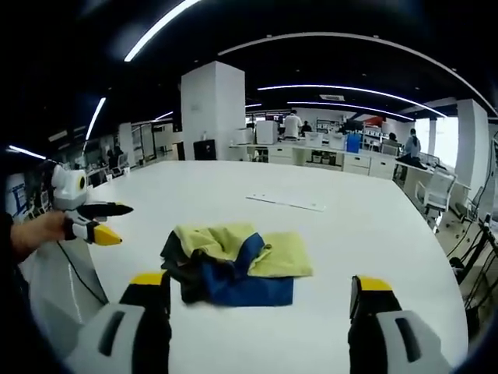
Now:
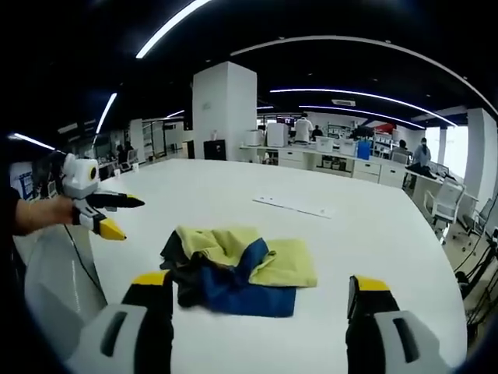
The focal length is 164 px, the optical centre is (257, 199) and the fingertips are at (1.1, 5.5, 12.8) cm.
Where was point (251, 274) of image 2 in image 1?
[250, 267]
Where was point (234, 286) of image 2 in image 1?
[234, 279]
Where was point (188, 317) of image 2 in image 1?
[192, 312]
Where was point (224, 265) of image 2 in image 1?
[223, 259]
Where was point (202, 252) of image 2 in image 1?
[202, 249]
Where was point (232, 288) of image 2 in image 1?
[232, 281]
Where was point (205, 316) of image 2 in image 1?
[207, 310]
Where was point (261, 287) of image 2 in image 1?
[259, 278]
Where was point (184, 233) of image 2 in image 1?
[183, 233]
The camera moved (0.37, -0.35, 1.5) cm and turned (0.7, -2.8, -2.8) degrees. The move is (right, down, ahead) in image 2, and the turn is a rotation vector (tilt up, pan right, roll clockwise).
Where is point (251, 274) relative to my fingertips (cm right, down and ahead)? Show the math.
Match in image 1: (250, 267)
Lens distortion: small
Corrected for the turn = (250, 267) rotated by (-0.7, 2.8, 2.8) degrees = (255, 269)
Disparity in y = 269 − 274 = -5 px, too small to triangulate
Depth ≈ 26.8 cm
Right of the camera ≈ -1.1 cm
Down from the camera ≈ 13.3 cm
Offset = (right, down, depth) − fingertips = (-1.1, 13.3, 26.8) − (1.1, 5.5, 12.8) = (-2.2, 7.8, 14.0) cm
Would closing now pinch that exact spot? no
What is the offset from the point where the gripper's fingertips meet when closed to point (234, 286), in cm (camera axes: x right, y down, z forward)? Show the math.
Match in image 1: (234, 279)
Lens distortion: too large to triangulate
Depth ≈ 24.6 cm
Right of the camera ≈ -3.9 cm
Down from the camera ≈ 14.7 cm
Offset = (right, down, depth) − fingertips = (-3.9, 14.7, 24.6) − (1.1, 5.5, 12.8) = (-5.0, 9.2, 11.8) cm
Would closing now pinch that exact spot? no
